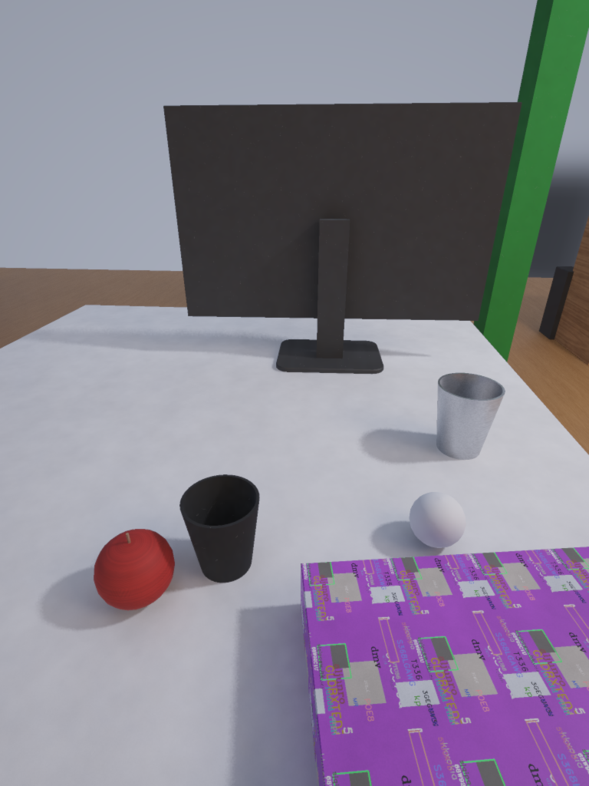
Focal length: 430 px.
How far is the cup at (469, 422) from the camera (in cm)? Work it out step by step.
True span ≈ 12.0 cm
Edge pixels: (469, 459), (471, 374)
Span in the image = √((471 - 469)² + (459 - 374)²) = 85 px
Distance = focal length × true span / span in the image = 430 × 12.0 / 85 = 60.7 cm
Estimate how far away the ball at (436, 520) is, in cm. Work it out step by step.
True span ≈ 5.4 cm
Edge pixels: (409, 520), (465, 520)
Span in the image = 465 - 409 = 56 px
Distance = focal length × true span / span in the image = 430 × 5.4 / 56 = 41.5 cm
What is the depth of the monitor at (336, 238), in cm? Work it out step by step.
True span ≈ 59.7 cm
Edge pixels: (179, 240), (494, 237)
Span in the image = √((494 - 179)² + (240 - 237)²) = 315 px
Distance = focal length × true span / span in the image = 430 × 59.7 / 315 = 81.5 cm
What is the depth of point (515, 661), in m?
0.295
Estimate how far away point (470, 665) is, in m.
0.293
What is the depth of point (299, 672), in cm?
34.1
